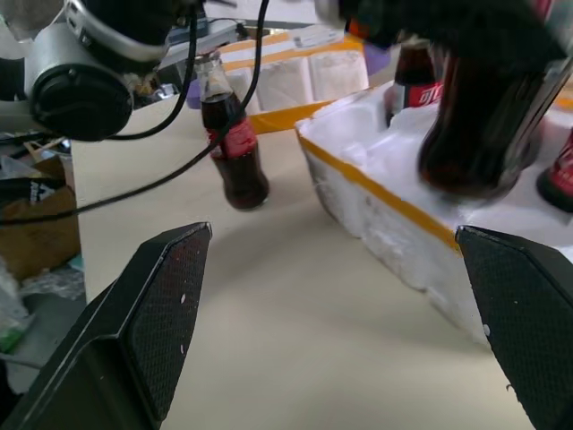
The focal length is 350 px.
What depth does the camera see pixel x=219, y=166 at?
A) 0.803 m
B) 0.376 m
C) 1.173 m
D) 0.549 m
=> B)
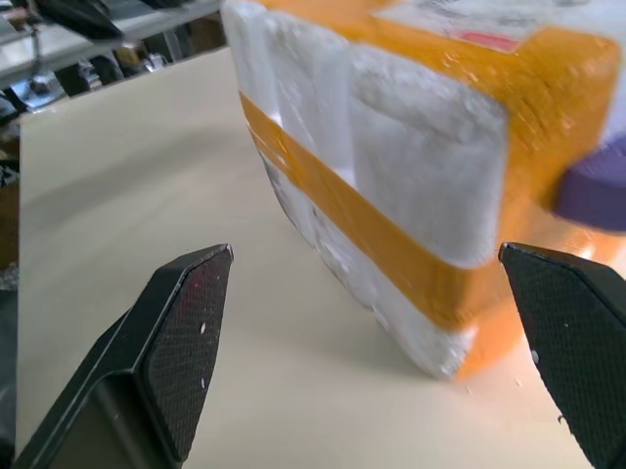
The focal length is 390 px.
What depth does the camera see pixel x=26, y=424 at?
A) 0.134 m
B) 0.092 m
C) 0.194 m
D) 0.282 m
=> D)
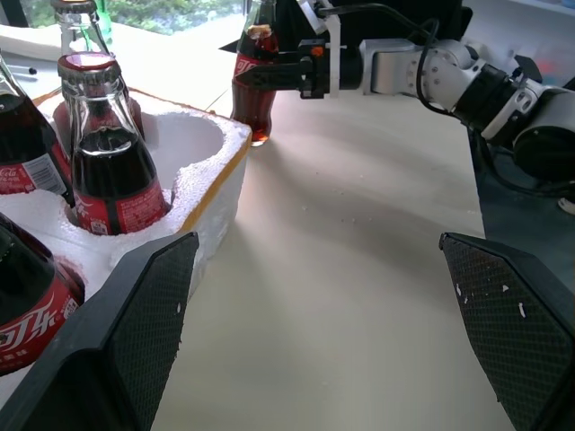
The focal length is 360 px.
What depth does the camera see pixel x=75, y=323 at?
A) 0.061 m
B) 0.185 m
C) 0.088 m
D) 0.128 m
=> A)
